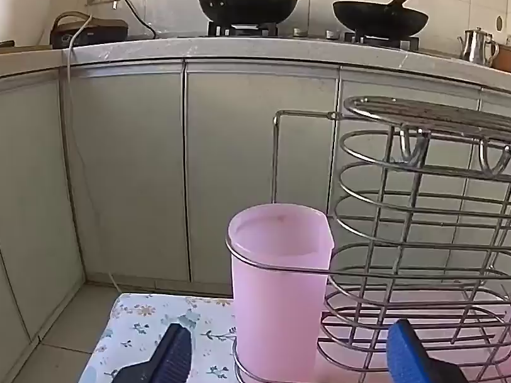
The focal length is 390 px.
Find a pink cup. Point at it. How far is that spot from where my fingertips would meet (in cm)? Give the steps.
Where the fingertips would meet: at (287, 329), depth ≈ 13.1 cm
Pink cup: at (279, 306), depth ≈ 21.4 cm
Forward = object depth − fingertip depth = 21.4 − 13.1 = 8.3 cm
Right of the fingertips ≈ -0.5 cm
Down from the fingertips ≈ 0.9 cm
Distance = √(forward² + right² + down²) = √(8.3² + (-0.5)² + 0.9²) = 8.4 cm
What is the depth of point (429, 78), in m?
0.903
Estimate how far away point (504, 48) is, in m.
1.135
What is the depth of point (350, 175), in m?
1.018
